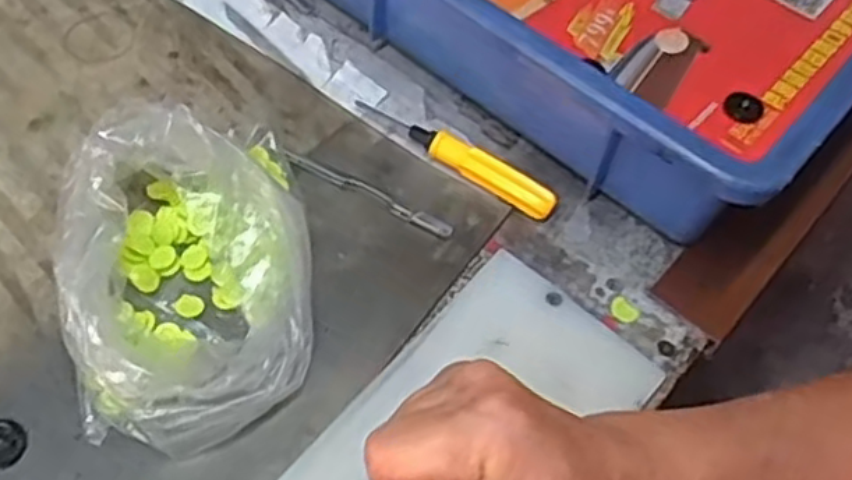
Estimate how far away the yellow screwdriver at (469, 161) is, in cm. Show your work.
Edges: (358, 101), (550, 217)
Actual span across the view ~ 11.7 cm
Apparent span = sqrt((550 - 358)**2 + (217 - 101)**2) = 224 px
Focal length ~ 870 px
Distance from the camera = focal length * actual span / apparent span = 870 * 11.7 / 224 = 45.4 cm
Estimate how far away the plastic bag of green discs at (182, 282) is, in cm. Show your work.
Edges: (182, 106), (182, 458)
Actual span across the view ~ 15.4 cm
Apparent span = 458 - 106 = 352 px
Distance from the camera = focal length * actual span / apparent span = 870 * 15.4 / 352 = 38.1 cm
